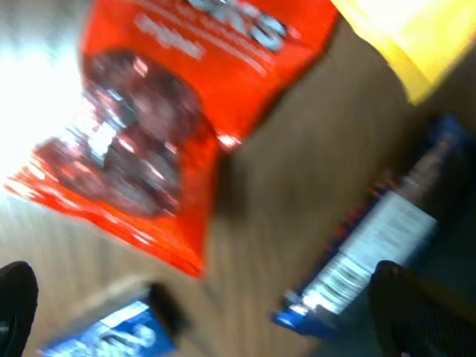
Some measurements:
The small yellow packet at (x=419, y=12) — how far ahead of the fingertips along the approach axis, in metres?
Close to 0.093m.
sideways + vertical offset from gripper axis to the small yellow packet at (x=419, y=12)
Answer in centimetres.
The sideways and vertical offset from the gripper's axis to the small yellow packet at (x=419, y=12) is 9.6cm to the right and 6.8cm up.
